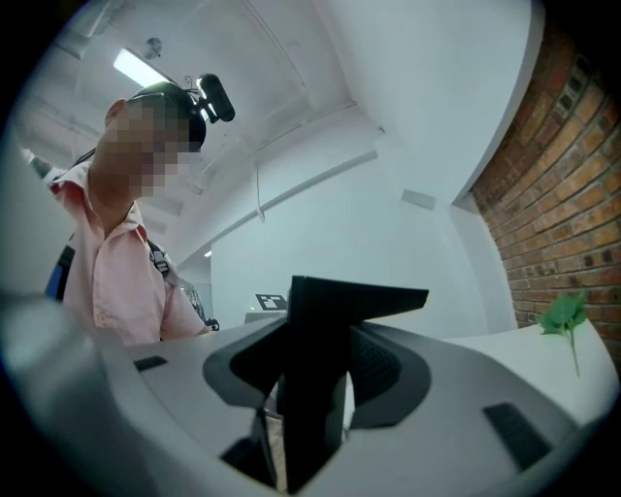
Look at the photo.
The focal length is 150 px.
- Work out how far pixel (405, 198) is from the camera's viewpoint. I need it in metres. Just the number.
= 0.913
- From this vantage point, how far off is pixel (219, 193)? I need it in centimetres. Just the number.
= 199.8
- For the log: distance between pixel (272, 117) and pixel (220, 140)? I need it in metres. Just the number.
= 0.844
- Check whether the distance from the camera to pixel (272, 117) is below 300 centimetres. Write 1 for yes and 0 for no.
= 1
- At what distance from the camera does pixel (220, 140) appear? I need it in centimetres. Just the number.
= 166.9
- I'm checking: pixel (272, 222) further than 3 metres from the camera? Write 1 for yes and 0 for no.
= 0
